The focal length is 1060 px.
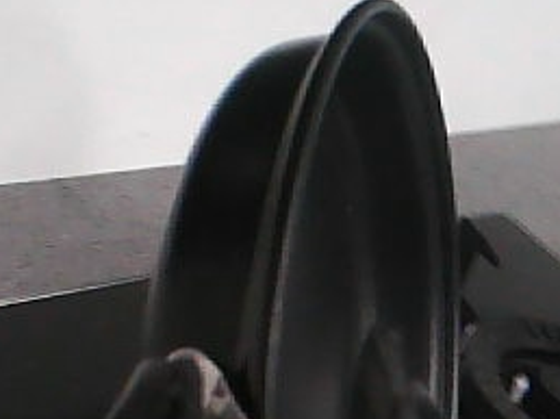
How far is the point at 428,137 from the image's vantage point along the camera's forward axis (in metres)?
0.268

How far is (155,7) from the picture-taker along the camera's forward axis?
0.600 m

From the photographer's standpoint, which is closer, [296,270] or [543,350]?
[296,270]

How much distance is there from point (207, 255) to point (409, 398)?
5.0 centimetres

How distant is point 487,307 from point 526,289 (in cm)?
4.6

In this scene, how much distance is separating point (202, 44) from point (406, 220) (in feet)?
1.269

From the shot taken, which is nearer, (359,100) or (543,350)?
(359,100)

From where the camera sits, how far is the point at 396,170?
0.265 metres

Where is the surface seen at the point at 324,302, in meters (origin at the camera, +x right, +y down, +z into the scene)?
(0.010, 0.021, 0.242)

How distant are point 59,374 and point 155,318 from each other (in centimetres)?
36.1

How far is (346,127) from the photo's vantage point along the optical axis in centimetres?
24.8

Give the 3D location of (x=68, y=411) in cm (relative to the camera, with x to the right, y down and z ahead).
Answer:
(-9.5, 9.1, 48.2)

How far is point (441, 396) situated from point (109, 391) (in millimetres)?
250

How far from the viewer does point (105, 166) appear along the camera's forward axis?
0.647 meters

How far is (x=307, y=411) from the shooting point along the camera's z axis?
0.227 m

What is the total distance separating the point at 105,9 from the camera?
581 millimetres

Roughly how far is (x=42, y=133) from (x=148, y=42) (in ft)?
0.262

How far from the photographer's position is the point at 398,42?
0.244m

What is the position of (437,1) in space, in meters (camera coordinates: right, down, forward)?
(0.109, -0.145, 0.738)

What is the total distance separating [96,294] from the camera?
55.9 centimetres
